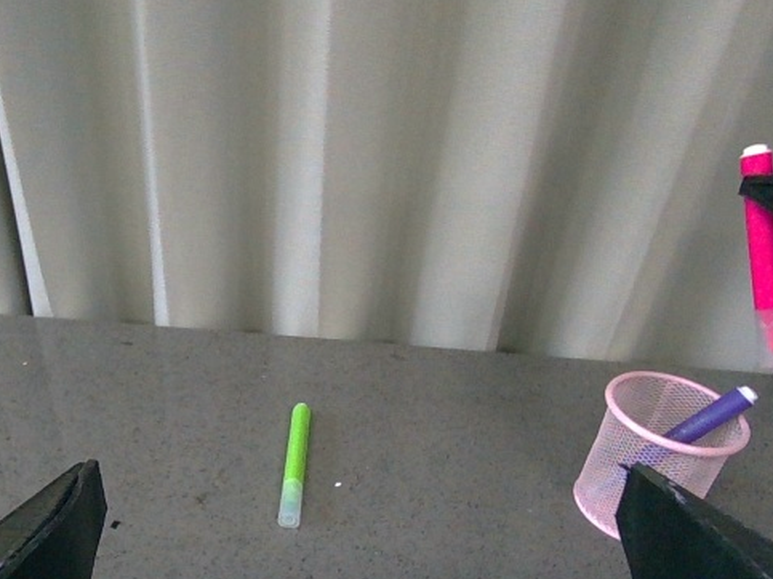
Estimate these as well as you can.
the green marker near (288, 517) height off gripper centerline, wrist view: down by 25.9 centimetres
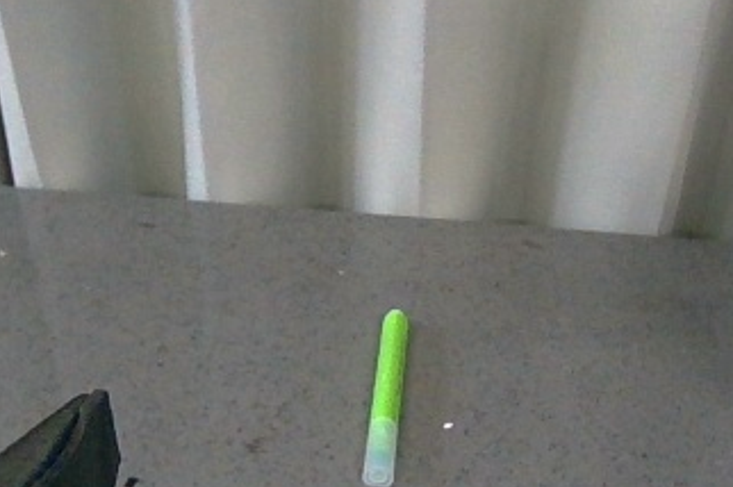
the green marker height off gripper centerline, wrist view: down by 25.9 centimetres
